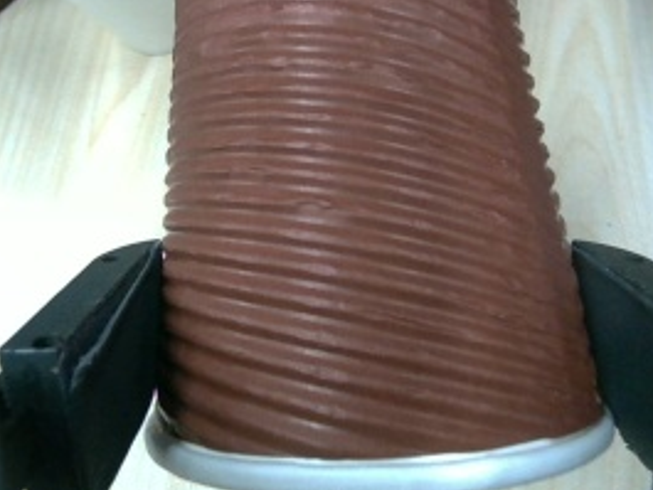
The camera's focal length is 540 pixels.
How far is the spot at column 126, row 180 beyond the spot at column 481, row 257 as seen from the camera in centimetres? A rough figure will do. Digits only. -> 15
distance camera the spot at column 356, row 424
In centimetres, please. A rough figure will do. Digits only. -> 6
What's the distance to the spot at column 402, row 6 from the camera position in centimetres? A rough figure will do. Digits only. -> 7
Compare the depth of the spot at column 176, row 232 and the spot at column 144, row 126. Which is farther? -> spot at column 144, row 126
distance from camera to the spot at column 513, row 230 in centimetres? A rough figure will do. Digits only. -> 7
